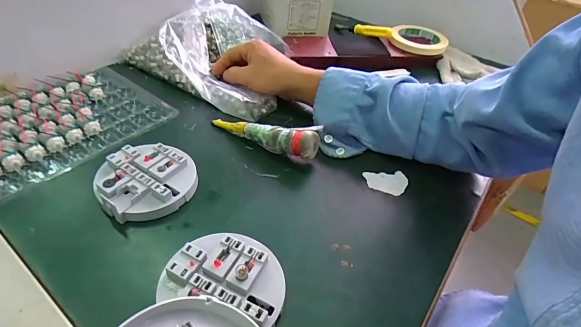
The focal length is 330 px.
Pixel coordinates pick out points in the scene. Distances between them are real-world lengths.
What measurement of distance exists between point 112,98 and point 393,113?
15.31 inches

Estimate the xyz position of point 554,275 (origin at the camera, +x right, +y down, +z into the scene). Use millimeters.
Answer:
(186, 79, 238)

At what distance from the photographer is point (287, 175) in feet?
1.307

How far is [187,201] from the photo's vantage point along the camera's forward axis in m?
0.349

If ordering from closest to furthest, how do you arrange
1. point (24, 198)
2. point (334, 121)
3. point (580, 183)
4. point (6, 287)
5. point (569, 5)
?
1. point (580, 183)
2. point (6, 287)
3. point (24, 198)
4. point (334, 121)
5. point (569, 5)

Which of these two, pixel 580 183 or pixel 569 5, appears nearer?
pixel 580 183

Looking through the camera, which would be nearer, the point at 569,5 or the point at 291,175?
the point at 291,175

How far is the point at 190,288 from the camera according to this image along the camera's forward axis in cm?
25.8

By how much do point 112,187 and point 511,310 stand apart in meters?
0.397

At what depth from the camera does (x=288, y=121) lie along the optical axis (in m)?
0.482

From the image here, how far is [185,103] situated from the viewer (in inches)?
18.96

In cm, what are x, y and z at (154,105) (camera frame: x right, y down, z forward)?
(-19.3, -8.2, 46.2)

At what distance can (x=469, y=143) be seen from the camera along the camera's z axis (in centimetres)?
36.1

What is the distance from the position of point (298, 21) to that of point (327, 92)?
0.283m

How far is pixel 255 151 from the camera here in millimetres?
424

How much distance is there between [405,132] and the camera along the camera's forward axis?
418 millimetres

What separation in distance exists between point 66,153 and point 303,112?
31.4cm

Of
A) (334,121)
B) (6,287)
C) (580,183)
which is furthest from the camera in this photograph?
(334,121)

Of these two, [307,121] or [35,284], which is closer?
[35,284]

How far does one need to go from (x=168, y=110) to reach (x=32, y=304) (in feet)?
0.889

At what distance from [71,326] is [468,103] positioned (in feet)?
1.364

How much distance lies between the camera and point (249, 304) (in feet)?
0.845

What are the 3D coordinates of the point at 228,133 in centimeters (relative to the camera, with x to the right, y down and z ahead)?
(-8.6, -4.1, 44.7)
